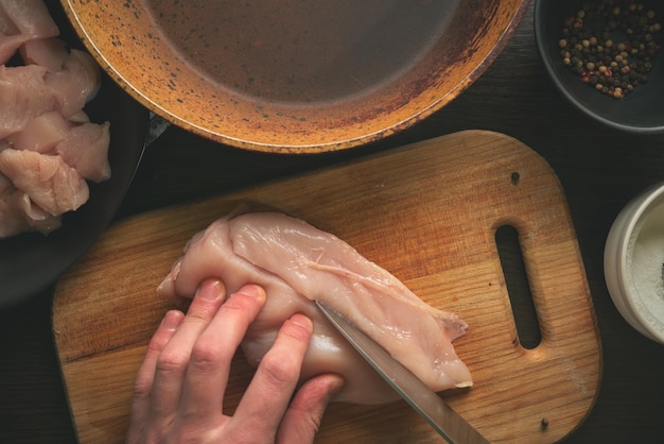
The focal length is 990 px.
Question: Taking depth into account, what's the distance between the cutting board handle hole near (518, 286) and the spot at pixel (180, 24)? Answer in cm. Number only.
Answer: 28.2

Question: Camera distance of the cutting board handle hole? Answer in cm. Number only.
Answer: 66.6

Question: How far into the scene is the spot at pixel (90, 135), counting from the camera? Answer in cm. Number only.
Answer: 62.6

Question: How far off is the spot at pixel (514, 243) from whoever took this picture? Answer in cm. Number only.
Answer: 66.4

